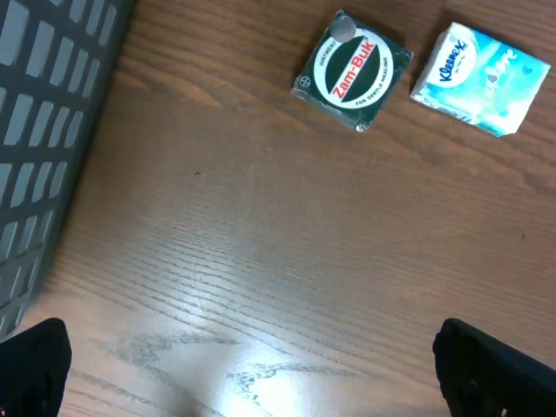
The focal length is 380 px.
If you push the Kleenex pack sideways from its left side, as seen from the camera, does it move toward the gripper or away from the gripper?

away from the gripper

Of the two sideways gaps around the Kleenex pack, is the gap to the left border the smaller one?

no

